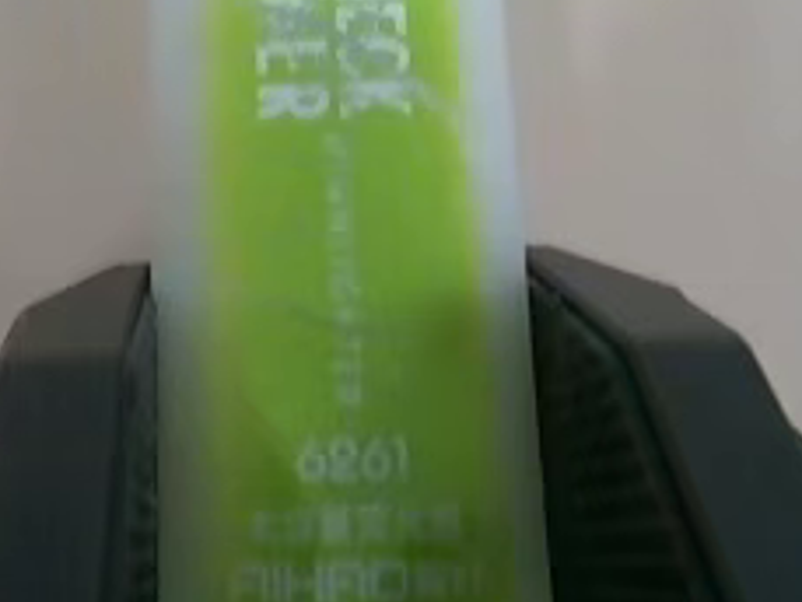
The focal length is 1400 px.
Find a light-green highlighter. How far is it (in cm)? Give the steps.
Pixel: (327, 96)
Edge pixels: (159, 80), (502, 73)
Span in the image = sqrt((502 - 159)^2 + (80 - 73)^2) = 343 px
True span ≈ 2.1 cm
Distance from the camera = focal length * true span / span in the image = 1400 * 2.1 / 343 = 8.6 cm
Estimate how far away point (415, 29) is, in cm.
8.5
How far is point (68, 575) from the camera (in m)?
0.06
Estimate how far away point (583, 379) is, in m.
0.07
